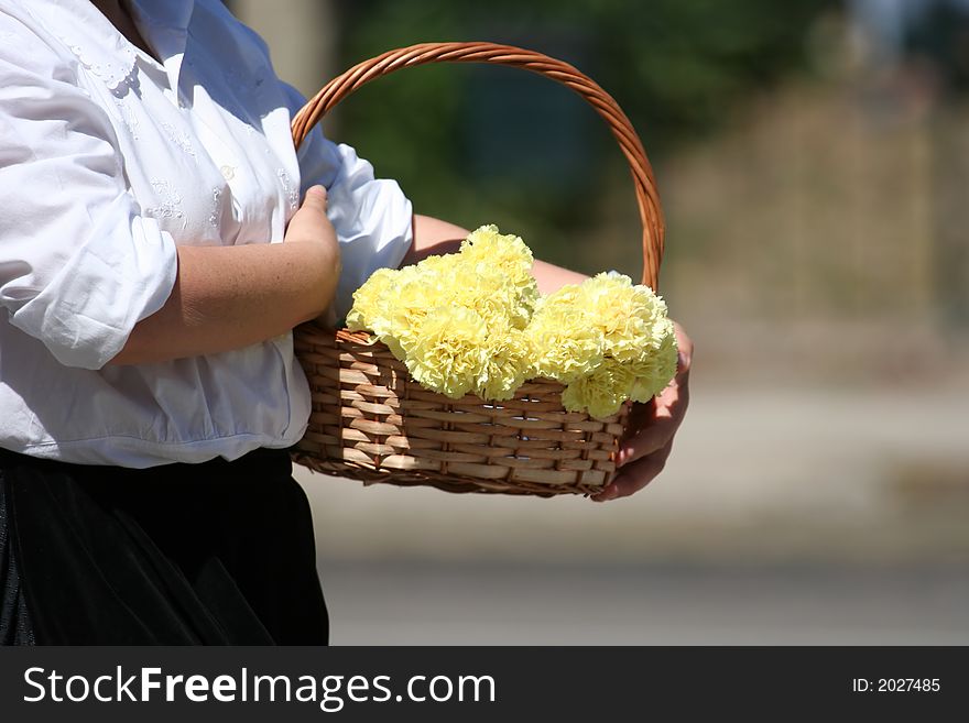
Where along the depth axis is the woven basket handle at pixel 524,63, counting from the camera (m)?
=> 1.87 m.
Give the depth of the wicker basket at pixel 468,426 relative to the camera. Report lengths in m.
=> 1.72 m.
What's the depth to the spot at 176,477 (m)?
=> 1.64 m.
Depth reading at the spot at 167,135 (m)?
=> 1.62 m.
